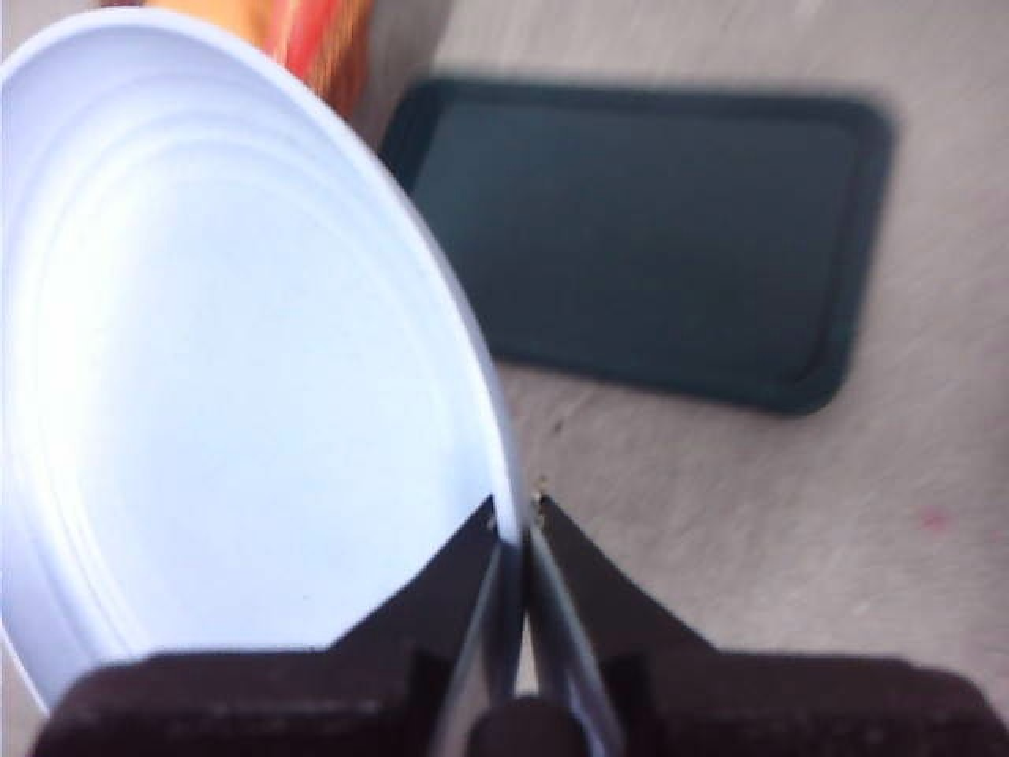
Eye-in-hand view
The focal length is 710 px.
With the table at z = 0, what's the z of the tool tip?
about 0.194 meters
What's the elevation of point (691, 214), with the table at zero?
about 0.000 meters
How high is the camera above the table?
about 0.323 meters
